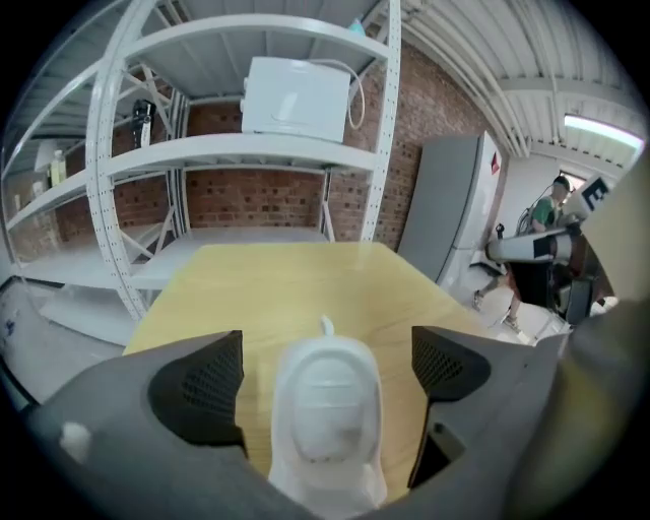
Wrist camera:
Depth check: is the surface at 381,354 in front of the surface at 377,297 from the camera's point of view?
(A) No
(B) Yes
=> B
distance camera the surface at 278,353
(A) 0.168 m
(B) 0.367 m
=> A
closest to cam between the surface at 399,153 and the surface at 192,174?
(A) the surface at 399,153
(B) the surface at 192,174
=> B
Using depth, how far is the surface at 399,153 from the surface at 377,297?
(A) 2.700 m
(B) 1.318 m
=> B
Is the gap between the camera and the surface at 277,310 smaller than 0.11 m?
(A) Yes
(B) No
=> B
